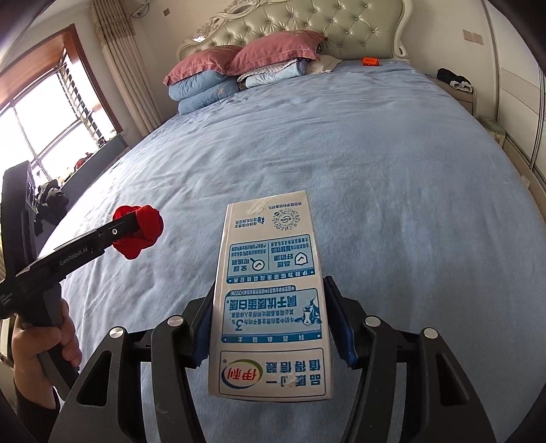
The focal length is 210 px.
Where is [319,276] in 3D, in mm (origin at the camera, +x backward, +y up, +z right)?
(-89, -21, 21)

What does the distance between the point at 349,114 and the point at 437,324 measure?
40.5 cm

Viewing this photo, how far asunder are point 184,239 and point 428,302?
27.0cm

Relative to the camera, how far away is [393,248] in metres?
0.155

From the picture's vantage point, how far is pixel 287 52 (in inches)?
34.88

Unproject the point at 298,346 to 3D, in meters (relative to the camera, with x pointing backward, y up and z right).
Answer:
(-0.071, -0.045, 0.010)

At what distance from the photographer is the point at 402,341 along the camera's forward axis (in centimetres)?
6.3

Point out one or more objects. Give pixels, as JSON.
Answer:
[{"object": "window", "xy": [41, 130]}]

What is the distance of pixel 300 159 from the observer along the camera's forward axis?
291 mm

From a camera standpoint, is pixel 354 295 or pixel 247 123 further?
pixel 247 123

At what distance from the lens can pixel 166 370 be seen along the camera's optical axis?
49mm

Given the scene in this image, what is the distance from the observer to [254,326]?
8.0 centimetres

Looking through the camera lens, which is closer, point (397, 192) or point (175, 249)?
point (397, 192)

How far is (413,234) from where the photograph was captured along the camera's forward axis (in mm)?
156

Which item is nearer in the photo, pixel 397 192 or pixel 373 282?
pixel 373 282

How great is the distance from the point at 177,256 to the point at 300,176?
184mm

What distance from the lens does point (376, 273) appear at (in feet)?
0.482
